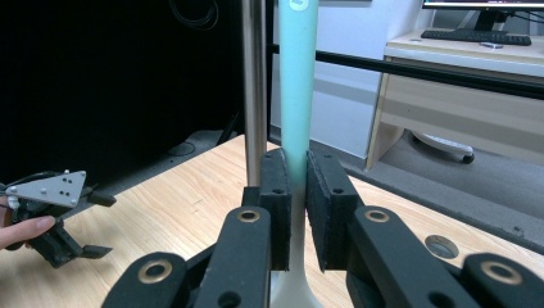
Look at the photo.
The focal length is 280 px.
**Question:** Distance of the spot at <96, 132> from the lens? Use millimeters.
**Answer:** Around 1409 mm.

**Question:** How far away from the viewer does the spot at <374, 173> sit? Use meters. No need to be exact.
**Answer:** Somewhere near 1.70 m.

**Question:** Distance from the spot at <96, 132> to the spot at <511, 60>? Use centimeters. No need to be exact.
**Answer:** About 184 cm.

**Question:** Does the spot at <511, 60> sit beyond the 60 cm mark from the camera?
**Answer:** Yes.

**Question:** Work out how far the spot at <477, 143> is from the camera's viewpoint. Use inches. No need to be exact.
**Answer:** I'd say 51 in.

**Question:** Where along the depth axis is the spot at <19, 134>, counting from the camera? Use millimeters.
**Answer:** Roughly 1168 mm.

